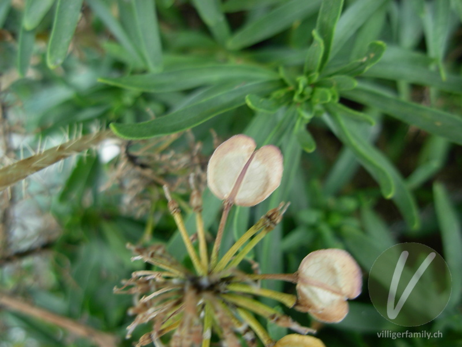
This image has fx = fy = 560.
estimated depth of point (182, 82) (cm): 6.9
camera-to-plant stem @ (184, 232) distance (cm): 5.3
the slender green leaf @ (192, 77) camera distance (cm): 6.9
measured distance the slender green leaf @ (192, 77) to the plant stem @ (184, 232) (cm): 2.3
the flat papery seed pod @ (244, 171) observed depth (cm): 5.3
